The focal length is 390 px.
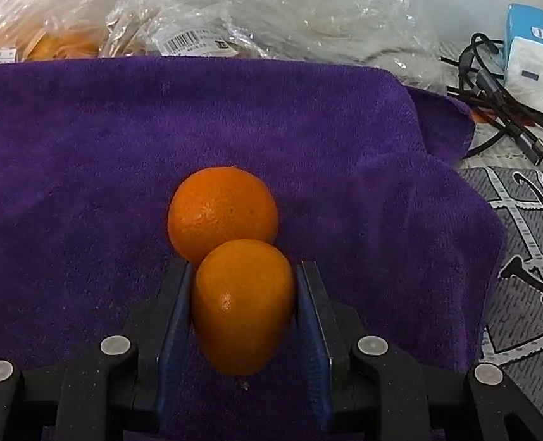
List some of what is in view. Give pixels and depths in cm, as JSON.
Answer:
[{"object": "orange fruit", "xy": [244, 305], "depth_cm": 10.2}]

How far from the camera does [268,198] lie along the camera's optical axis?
145 millimetres

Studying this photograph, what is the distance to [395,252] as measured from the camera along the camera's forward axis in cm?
15.2

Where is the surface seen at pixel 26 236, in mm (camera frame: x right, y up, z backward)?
(-120, -11, -165)

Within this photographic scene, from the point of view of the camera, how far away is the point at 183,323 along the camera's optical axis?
95mm

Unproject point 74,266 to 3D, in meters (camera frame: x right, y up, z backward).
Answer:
(-0.086, -0.022, -0.156)

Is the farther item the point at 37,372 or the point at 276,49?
the point at 276,49

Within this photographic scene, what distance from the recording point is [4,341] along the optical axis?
5.10 inches

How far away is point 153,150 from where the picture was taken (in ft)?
0.683

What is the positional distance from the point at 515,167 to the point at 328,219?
5.17 inches

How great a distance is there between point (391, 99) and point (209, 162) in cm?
10.3

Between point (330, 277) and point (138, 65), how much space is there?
17.0cm

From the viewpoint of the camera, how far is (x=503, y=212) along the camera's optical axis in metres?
0.177

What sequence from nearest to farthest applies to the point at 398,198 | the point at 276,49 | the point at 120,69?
the point at 398,198 < the point at 120,69 < the point at 276,49

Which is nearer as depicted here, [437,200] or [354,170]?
[437,200]

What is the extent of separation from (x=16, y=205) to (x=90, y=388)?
158 mm

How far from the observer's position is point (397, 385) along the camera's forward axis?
2.76 inches

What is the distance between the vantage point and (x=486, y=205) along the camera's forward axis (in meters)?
0.141
